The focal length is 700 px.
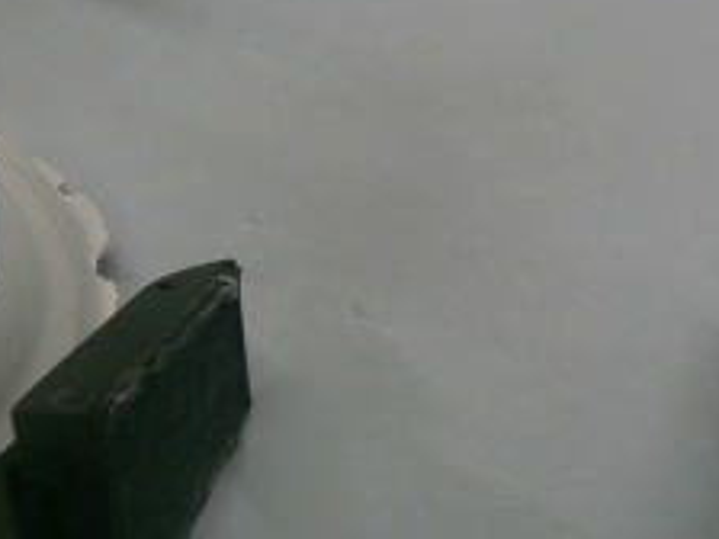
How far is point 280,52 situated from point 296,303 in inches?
2.22

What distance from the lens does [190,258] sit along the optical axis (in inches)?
5.07

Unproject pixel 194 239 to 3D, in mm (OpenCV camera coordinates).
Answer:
(-29, -6, 130)

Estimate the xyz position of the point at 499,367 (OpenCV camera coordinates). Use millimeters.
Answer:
(23, 16, 112)

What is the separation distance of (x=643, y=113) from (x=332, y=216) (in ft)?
0.212

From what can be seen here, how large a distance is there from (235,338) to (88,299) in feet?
0.102

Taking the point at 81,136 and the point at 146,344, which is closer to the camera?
the point at 146,344

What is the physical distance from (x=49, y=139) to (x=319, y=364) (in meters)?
0.072

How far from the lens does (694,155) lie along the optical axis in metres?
0.127

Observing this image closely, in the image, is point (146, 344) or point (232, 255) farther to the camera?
point (232, 255)

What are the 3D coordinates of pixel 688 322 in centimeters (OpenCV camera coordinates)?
(5.6, 0.9, 11.2)

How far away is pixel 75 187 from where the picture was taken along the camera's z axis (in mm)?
137

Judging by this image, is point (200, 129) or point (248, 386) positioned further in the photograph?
point (200, 129)

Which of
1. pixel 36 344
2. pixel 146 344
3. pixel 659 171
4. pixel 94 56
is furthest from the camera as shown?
pixel 94 56

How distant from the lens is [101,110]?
145mm

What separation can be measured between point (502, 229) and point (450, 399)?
33mm

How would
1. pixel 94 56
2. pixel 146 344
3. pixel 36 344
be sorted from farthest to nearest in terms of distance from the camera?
pixel 94 56, pixel 36 344, pixel 146 344

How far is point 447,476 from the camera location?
105mm

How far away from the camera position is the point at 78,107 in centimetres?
14.6

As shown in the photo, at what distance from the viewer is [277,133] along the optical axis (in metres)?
0.138

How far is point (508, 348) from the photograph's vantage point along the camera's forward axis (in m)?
0.114

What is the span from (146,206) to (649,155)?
9.5cm

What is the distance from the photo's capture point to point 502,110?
0.135 metres
